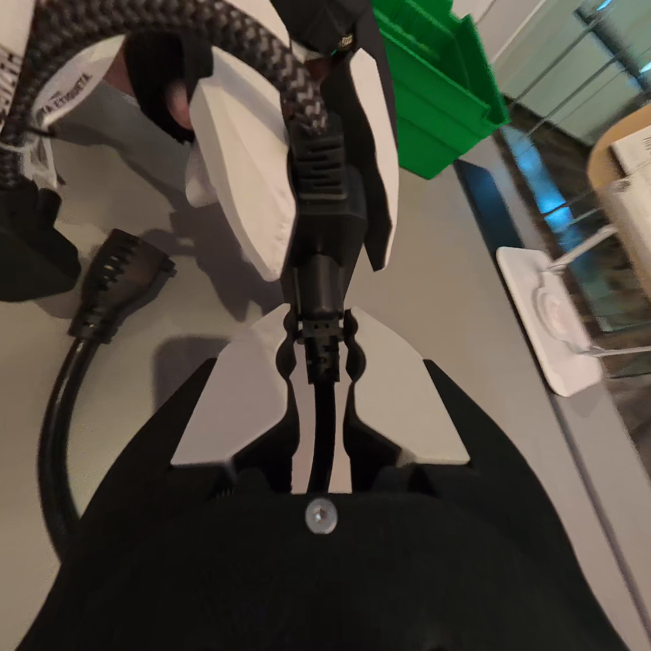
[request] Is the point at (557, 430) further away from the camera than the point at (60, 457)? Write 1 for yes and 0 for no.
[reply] 1
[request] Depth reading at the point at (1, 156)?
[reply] 7.2 centimeters
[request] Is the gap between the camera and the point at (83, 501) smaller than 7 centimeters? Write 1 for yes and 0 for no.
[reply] 0
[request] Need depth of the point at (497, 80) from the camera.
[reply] 265.4 centimeters
